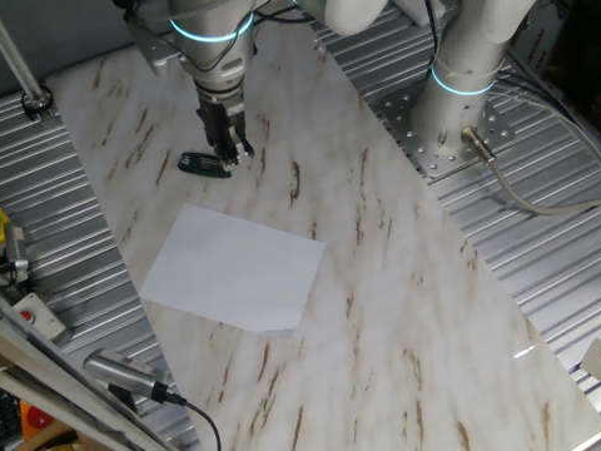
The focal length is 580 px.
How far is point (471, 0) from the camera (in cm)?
91.7
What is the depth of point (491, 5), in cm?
88.8
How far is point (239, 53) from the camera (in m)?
0.72
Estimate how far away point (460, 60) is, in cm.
102.2
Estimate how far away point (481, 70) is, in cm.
103.3
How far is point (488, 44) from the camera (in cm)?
97.6
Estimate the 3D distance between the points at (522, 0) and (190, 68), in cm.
53.5
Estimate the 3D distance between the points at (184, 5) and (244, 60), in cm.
11.7
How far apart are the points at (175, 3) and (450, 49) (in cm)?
54.9
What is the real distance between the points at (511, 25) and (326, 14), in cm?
45.1
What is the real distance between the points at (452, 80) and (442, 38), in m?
0.08
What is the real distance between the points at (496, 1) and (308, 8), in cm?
37.1
